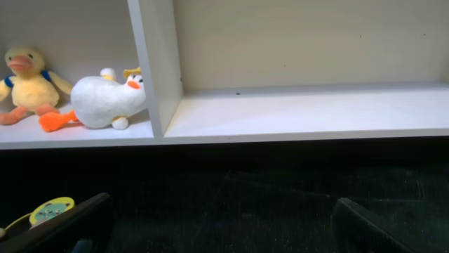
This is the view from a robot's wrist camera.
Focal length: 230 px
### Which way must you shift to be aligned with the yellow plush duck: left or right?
left

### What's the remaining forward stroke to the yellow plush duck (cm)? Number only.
28.6

